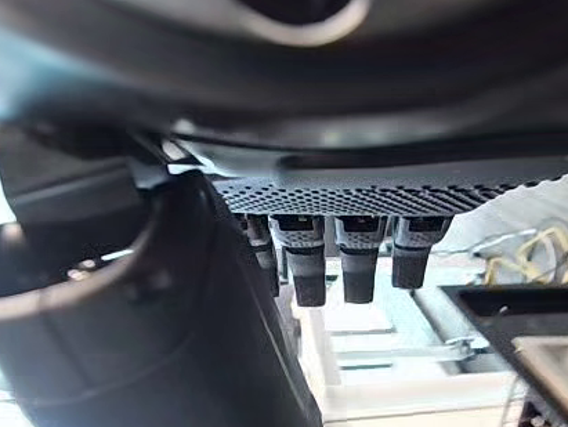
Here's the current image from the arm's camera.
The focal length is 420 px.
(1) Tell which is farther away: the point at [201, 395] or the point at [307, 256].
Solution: point at [307, 256]
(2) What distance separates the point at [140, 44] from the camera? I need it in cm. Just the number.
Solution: 4.8
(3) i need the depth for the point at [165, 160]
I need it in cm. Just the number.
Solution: 5.9
